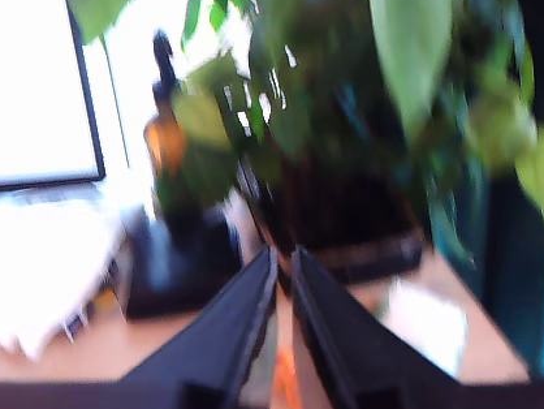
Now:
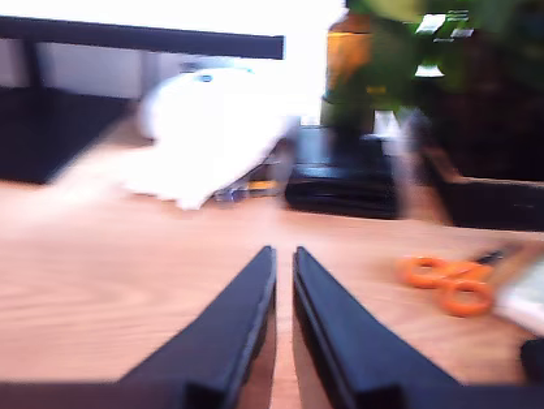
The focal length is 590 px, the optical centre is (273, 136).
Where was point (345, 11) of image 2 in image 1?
[157, 111]
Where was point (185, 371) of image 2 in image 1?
on the gripper
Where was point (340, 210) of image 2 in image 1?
[188, 316]
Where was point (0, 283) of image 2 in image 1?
out of view
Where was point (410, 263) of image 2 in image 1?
hidden
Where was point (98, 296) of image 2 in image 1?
out of view
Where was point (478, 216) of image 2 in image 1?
hidden
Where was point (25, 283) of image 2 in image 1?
out of view
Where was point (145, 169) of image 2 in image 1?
out of view
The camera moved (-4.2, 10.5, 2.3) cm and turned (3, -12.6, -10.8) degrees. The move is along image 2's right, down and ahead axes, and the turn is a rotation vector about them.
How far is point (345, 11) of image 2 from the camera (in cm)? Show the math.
In image 1: (157, 111)
Lens distortion: small
Corrected for the turn = (157, 111) rotated by (-3, 12.6, 10.8) degrees = (291, 133)
Disparity in y = 133 - 11 = 122 px
Pixels from centre = 133 - 136 = -3 px
Depth = (focal length * move down - pixels from centre * move ahead) / disparity = (590 * 10.5 - (-3) * 2.3) / 122 = (6195 - (-6.9)) / 122 = 6201.9 / 122 = 50.8 cm
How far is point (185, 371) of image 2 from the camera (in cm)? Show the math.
In image 1: it moves with the camera, so can't triangulate
Estimated depth ≈ 8.1 cm
